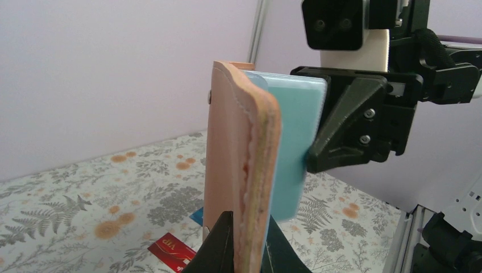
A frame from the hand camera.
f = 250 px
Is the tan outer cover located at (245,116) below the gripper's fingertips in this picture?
no
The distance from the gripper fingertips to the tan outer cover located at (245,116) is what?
about 2.0in
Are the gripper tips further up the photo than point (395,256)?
yes
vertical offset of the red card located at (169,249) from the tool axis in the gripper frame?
12.5in down
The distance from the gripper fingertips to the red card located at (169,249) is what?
about 16.9in
